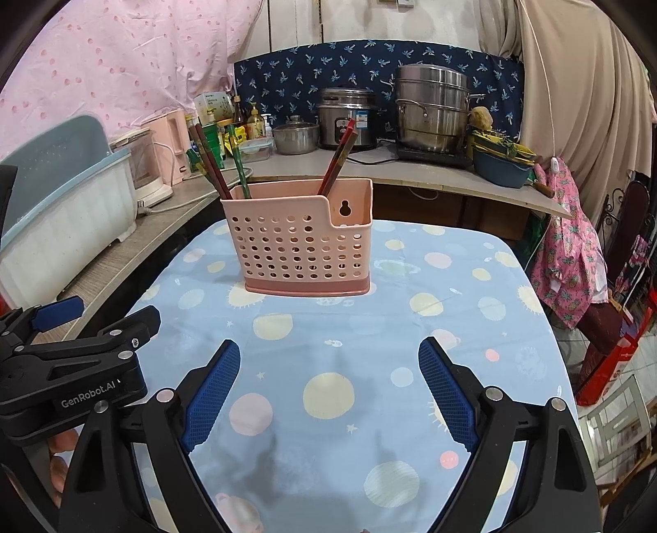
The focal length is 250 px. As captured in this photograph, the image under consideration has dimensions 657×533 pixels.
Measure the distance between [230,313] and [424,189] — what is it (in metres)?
0.660

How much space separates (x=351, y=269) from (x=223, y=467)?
0.913 ft

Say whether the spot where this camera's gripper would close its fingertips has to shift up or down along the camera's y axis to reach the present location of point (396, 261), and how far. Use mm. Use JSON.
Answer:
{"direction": "up", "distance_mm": 60}

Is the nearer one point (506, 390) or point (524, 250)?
point (506, 390)

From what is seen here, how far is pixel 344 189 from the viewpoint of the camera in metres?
0.321

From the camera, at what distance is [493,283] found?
13.75 inches

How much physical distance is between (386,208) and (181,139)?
69.6 cm

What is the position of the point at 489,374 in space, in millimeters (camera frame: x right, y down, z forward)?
(181, 112, 233)

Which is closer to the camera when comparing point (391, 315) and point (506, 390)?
point (506, 390)

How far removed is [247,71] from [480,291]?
1404mm

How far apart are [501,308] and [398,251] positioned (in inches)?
7.93

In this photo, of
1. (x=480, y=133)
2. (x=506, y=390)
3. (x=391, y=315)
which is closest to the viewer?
(x=506, y=390)

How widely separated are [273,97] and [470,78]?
38.64 inches

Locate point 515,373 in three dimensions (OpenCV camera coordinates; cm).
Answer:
(21.9, 11.6, 22.6)

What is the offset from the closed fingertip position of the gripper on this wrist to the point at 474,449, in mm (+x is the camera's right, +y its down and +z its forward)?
(43, 17, -74)

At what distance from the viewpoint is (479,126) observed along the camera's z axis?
73.2 cm

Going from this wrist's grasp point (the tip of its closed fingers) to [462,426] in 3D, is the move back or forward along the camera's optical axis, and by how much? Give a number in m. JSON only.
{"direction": "back", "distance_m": 0.064}

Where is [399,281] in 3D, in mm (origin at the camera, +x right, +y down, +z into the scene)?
(102, 9, 368)

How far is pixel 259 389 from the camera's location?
0.806 feet

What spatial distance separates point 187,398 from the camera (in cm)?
6.9

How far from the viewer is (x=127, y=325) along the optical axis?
102mm

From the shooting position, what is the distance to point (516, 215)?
0.696 metres

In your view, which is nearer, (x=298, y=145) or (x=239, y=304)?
(x=239, y=304)

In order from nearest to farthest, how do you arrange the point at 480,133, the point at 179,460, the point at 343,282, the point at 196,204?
the point at 179,460 → the point at 343,282 → the point at 196,204 → the point at 480,133

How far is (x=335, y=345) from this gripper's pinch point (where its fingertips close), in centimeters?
16.4

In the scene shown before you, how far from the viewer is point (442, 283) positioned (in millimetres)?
358

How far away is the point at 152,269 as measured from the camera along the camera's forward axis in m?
0.457
